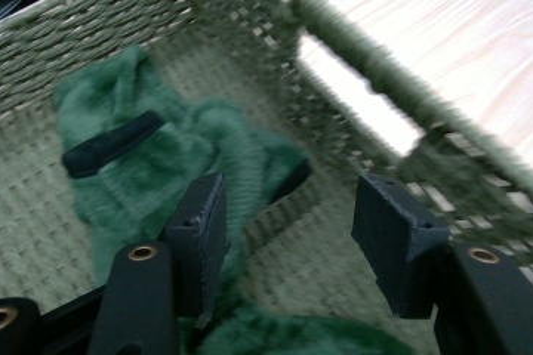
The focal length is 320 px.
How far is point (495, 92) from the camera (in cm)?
25.7
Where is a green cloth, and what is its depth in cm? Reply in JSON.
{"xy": [172, 163], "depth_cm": 16.5}
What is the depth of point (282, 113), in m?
0.247
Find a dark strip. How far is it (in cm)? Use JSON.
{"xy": [113, 142], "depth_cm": 15.8}
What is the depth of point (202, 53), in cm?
27.9
